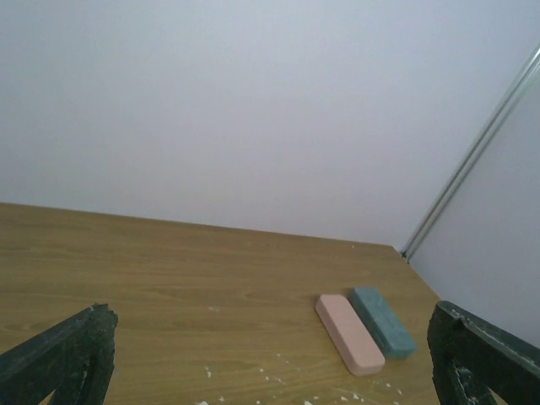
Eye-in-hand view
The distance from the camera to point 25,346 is 7.0 cm.
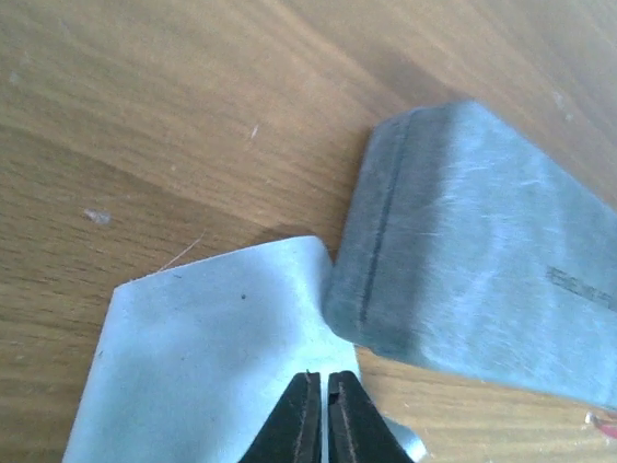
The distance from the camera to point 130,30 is 9.2 cm.
